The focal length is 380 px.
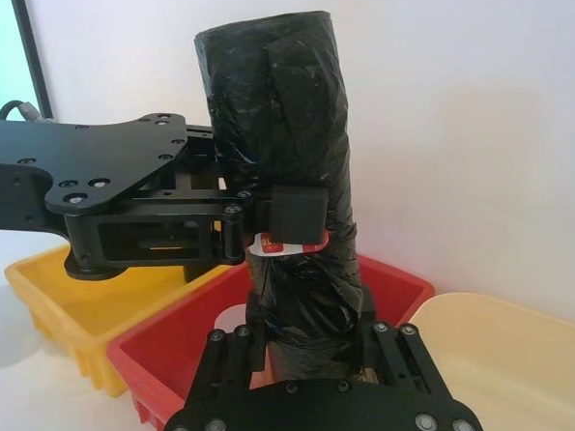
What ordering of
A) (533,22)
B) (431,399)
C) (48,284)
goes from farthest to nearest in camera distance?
1. (48,284)
2. (533,22)
3. (431,399)

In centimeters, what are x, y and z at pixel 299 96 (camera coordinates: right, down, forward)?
(0.4, -3.6, 11.4)

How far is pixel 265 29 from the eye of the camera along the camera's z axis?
0.353 ft

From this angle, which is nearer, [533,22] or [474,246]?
[533,22]

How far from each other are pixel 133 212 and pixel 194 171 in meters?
0.057

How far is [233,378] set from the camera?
0.405ft

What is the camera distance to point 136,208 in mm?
111

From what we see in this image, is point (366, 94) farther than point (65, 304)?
No

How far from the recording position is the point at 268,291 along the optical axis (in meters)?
0.150

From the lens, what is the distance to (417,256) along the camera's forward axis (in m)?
0.384

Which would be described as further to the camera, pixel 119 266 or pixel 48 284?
pixel 48 284

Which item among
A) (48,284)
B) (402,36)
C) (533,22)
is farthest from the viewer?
(48,284)

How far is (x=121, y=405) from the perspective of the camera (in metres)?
0.319

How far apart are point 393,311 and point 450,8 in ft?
0.908

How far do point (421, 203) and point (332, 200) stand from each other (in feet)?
0.833

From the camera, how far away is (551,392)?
310 millimetres

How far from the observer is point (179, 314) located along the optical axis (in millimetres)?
328

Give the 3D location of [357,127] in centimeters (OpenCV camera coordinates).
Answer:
(6.9, -8.8, 37.5)

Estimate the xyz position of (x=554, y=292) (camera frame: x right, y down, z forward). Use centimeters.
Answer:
(22.4, 6.4, 31.1)

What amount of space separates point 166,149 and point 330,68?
65 millimetres

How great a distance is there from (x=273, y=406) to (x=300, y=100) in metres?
0.088

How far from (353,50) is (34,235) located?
0.499m

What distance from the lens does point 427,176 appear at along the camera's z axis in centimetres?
34.8
